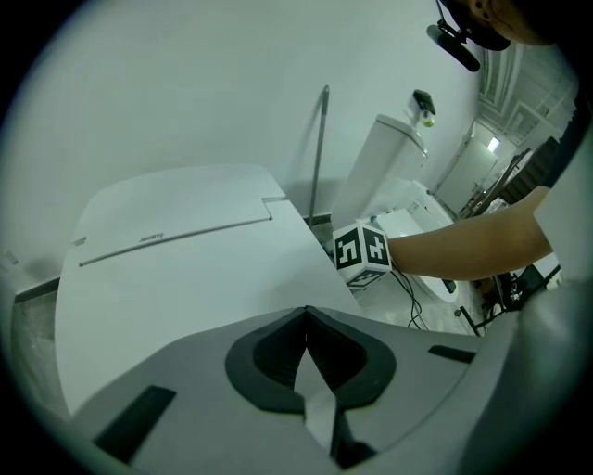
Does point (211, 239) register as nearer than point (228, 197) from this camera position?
Yes

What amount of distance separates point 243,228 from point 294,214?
8.8 cm

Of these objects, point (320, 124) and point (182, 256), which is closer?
point (182, 256)

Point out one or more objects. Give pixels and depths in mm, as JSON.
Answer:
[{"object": "lid", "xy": [185, 278], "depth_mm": 120}]

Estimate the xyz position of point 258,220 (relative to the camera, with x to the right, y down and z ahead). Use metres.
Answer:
(-0.065, -0.026, 0.203)

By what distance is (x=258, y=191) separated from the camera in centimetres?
24.5

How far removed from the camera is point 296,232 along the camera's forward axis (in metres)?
0.210

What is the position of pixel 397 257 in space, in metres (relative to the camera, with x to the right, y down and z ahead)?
(0.157, 0.033, 0.206)

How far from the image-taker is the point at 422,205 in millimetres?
1025

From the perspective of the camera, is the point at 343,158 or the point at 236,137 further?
the point at 343,158

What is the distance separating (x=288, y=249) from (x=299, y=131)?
1.723 ft

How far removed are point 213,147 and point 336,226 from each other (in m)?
0.546

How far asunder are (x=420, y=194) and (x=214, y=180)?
1.498 metres

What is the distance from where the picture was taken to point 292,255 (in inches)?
7.17

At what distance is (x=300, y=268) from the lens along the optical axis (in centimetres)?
17.4

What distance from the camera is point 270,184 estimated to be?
272 mm

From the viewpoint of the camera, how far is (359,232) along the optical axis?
180 mm

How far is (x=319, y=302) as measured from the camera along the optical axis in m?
0.152
